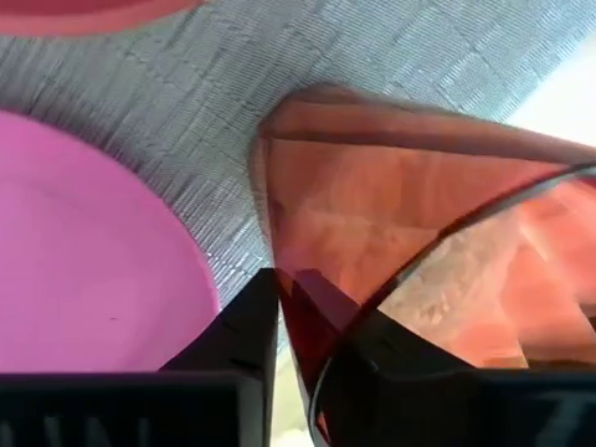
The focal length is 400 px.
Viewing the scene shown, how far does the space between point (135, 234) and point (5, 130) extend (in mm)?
62

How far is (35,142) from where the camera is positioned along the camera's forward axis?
0.131 meters

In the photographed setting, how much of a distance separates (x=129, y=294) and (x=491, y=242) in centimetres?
15.2

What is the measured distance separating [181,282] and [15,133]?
8.6 centimetres

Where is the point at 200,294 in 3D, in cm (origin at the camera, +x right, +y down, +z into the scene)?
(-4.3, 3.1, 17.4)

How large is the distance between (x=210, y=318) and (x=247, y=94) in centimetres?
9.8

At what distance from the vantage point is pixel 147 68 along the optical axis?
0.489 feet

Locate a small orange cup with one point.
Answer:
(425, 248)

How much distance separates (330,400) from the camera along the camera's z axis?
0.270ft

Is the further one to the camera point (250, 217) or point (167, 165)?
point (250, 217)

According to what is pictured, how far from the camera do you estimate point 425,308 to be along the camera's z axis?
12.2cm

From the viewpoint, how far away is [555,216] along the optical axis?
0.104 m

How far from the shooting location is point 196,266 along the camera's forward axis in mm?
164

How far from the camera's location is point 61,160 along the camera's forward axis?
0.462 ft

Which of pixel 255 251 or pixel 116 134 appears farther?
pixel 255 251

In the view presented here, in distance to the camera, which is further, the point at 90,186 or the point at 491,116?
the point at 491,116

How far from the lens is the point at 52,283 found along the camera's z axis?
0.561 ft

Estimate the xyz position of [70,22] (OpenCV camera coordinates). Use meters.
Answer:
(-0.049, -0.043, 0.082)
